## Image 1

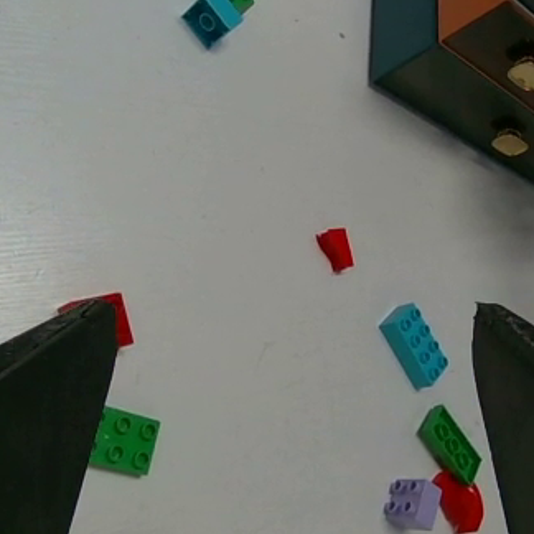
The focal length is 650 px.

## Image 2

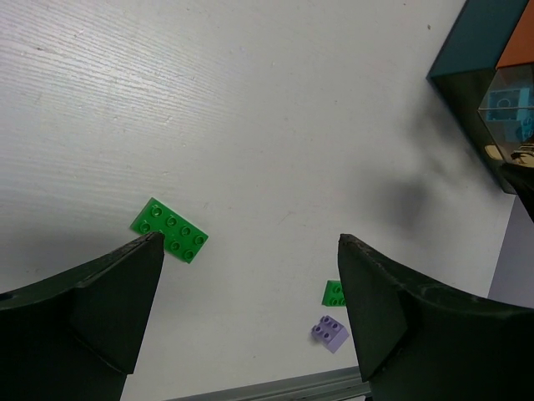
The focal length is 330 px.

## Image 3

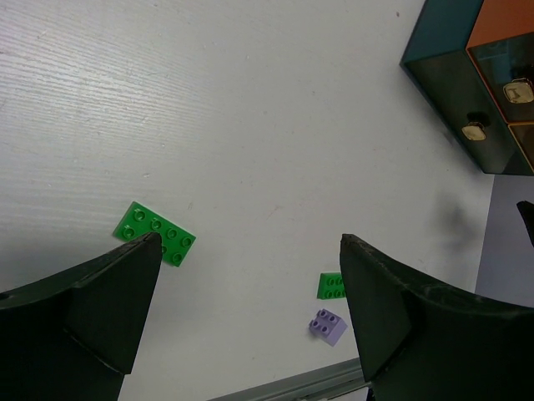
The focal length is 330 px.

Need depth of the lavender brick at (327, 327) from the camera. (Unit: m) Approx. 0.394 m
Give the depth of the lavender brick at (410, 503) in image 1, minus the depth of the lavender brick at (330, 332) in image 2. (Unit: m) 0.071 m
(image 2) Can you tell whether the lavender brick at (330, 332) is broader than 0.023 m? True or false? True
